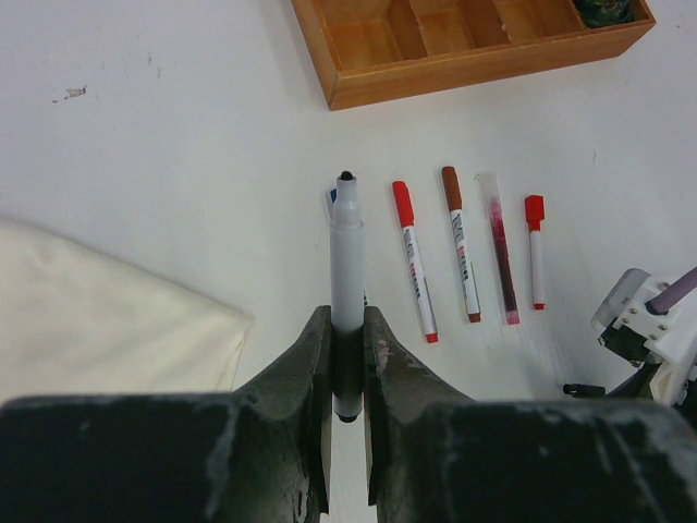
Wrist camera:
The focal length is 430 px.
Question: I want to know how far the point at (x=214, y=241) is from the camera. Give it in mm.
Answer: 336 mm

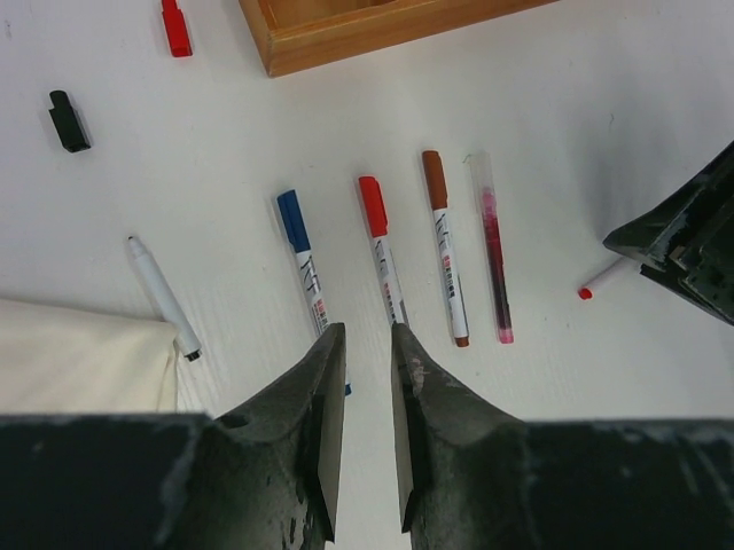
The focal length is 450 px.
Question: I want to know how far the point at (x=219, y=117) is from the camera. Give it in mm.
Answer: 288 mm

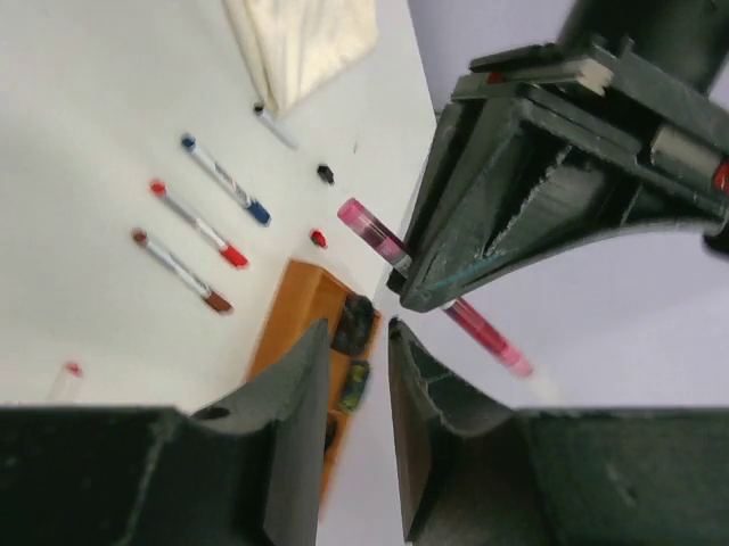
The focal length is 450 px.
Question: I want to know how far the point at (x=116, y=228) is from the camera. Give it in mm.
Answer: 341 mm

